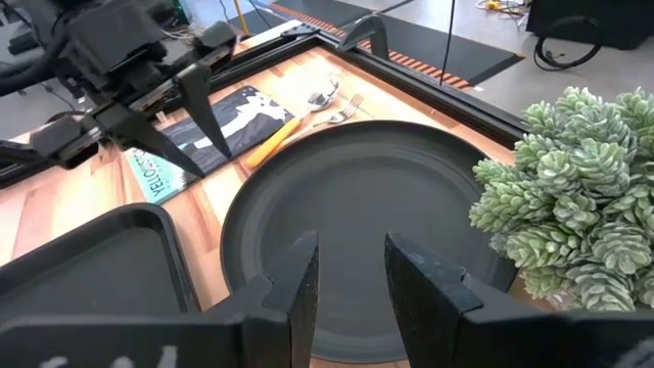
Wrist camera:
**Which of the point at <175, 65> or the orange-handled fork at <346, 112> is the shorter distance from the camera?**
The point at <175, 65>

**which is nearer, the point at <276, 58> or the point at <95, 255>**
The point at <95, 255>

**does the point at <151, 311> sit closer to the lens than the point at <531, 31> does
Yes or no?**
Yes

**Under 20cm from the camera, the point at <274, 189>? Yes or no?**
No

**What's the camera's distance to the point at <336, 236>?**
31cm

